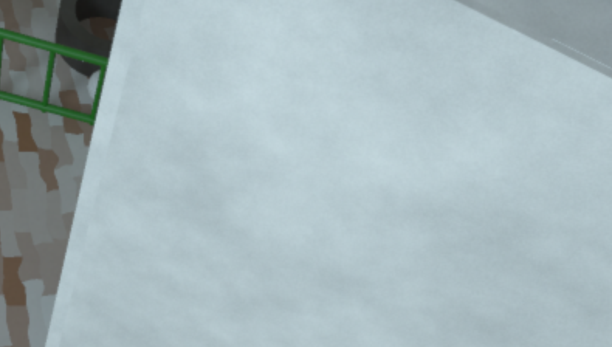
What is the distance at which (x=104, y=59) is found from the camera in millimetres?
1017

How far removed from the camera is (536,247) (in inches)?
14.37

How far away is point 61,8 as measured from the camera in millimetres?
1110

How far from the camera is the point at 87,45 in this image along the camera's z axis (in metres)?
1.09

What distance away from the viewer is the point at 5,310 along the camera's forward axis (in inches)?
37.34
